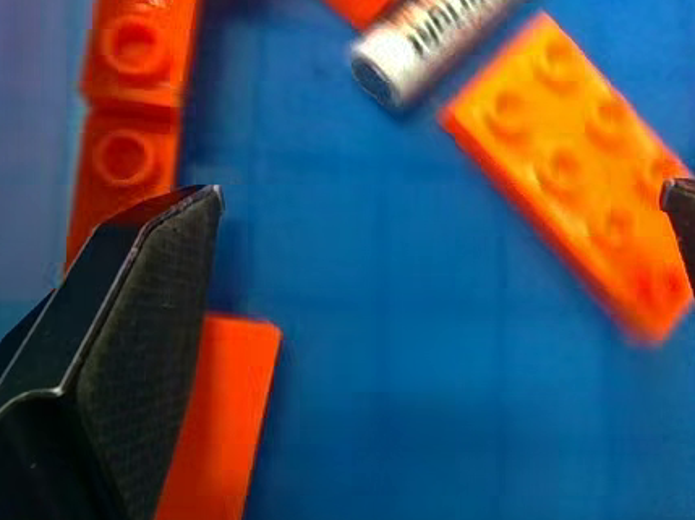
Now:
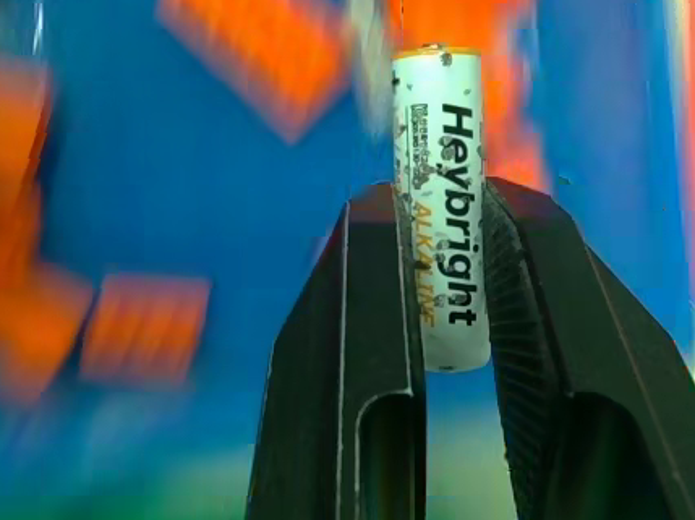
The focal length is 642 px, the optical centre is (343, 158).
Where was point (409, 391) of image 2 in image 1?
on the gripper
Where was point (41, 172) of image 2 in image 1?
[279, 409]
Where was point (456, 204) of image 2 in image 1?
out of view
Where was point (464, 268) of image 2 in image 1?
out of view
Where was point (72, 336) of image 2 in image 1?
out of view
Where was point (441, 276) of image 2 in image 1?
out of view
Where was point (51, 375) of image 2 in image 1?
out of view
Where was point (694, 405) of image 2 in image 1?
on the gripper
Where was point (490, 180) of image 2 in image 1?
on the gripper
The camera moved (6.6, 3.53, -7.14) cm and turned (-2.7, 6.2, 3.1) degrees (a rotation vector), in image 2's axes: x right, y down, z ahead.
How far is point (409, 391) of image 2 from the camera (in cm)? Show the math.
Same point in image 1: it moves with the camera, so can't triangulate
Depth ≈ 5.8 cm
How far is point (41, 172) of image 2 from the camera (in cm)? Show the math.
Same point in image 1: (279, 409)
Lens distortion: small
With the camera's turn undone = (279, 409) rotated by (2.7, -6.2, -3.1) degrees = (223, 383)
Disparity in y = 383 − 172 = 211 px
Pixels from centre = 383 − 158 = 225 px
Depth = (focal length × move down − pixels from centre × move ahead) / disparity = (642 × 3.53 − 225 × (-7.14)) / 211 = (2266.26 − (-1606.5)) / 211 = 3872.76 / 211 = 18.4 cm
